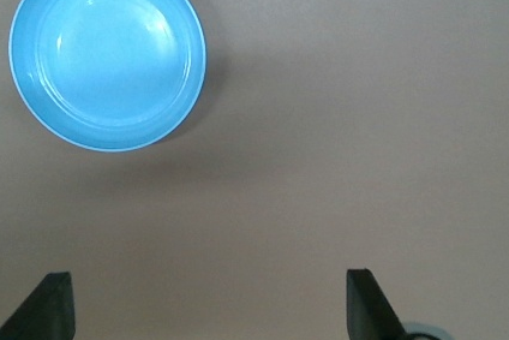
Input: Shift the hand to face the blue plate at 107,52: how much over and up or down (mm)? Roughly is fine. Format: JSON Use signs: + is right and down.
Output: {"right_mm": -125, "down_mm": -80}
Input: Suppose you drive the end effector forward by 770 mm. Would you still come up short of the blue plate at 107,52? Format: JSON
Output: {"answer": false}
